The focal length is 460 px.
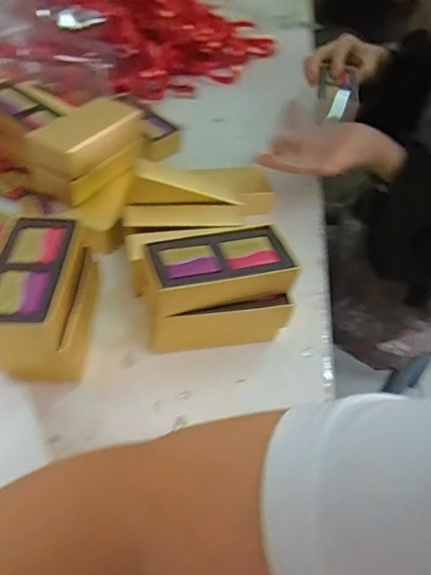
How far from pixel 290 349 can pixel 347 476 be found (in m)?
0.26

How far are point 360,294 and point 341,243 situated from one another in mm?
93

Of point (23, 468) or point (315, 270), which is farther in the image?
point (315, 270)

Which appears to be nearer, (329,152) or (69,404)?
(69,404)

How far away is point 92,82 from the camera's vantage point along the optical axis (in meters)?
0.70

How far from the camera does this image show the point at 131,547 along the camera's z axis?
17.6cm

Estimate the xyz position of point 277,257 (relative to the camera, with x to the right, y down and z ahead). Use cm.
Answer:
(5.0, -2.4, 36.7)

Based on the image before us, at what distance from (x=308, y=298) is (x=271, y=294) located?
0.10m

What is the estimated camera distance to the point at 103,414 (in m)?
0.37

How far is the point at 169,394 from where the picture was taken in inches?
14.94

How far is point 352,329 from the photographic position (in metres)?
0.82

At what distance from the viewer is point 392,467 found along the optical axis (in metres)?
0.16

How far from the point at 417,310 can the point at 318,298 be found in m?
0.37

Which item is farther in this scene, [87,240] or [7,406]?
[87,240]

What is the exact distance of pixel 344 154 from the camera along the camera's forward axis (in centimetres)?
49.2

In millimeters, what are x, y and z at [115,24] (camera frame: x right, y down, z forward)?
(-155, -410, 711)

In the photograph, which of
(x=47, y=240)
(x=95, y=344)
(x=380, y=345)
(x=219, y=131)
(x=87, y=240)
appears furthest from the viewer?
(x=380, y=345)

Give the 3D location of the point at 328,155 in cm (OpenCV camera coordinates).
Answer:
(12.1, -14.2, 49.2)

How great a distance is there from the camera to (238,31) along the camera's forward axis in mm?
890

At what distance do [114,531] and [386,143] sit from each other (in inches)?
19.32

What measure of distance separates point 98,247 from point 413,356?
660mm

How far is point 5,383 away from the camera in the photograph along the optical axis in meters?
0.34

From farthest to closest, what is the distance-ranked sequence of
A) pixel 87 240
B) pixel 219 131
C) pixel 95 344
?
pixel 219 131, pixel 87 240, pixel 95 344
